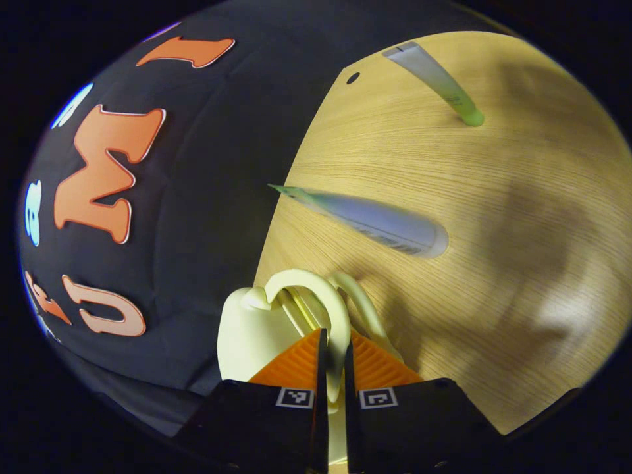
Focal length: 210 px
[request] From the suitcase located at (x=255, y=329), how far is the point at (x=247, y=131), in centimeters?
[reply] 51.1
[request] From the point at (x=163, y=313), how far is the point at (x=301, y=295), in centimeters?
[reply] 59.5
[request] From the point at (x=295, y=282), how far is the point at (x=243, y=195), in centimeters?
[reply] 42.6
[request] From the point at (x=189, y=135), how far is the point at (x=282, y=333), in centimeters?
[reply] 51.3
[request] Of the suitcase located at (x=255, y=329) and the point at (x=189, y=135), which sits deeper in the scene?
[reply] point at (x=189, y=135)
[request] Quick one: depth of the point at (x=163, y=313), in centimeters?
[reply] 50.4
